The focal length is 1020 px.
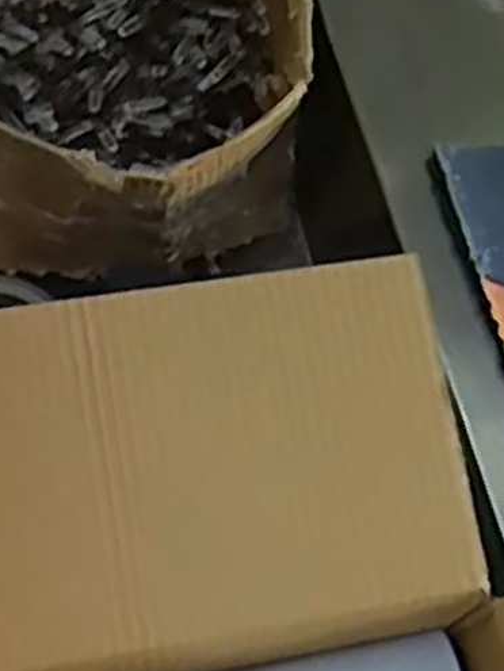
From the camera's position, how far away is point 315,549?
42.0cm

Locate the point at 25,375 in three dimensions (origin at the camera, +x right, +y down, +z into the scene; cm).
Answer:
(-9.5, 1.7, 42.1)

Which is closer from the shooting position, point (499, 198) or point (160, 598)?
point (160, 598)

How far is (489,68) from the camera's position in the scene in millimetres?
1019

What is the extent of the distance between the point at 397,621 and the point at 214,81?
0.354 meters

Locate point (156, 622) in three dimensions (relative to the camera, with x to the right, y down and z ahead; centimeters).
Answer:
(-3.8, 11.5, 40.5)

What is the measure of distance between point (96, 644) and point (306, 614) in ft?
0.281

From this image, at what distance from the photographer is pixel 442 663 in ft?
1.532

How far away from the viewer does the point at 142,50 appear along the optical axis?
64.2 centimetres

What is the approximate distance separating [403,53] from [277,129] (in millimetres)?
492

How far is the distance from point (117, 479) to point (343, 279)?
0.131 meters

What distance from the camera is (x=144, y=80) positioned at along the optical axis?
2.087ft

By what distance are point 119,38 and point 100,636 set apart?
394 mm

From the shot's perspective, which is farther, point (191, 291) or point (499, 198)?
point (499, 198)

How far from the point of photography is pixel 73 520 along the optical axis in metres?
0.416

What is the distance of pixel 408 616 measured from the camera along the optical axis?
1.426ft

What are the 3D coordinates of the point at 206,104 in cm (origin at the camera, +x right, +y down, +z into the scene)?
(-2.8, -14.2, 63.3)

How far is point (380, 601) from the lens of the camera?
42.1 centimetres

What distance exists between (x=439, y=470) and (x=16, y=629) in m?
0.187

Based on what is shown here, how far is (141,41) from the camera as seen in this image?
644 millimetres
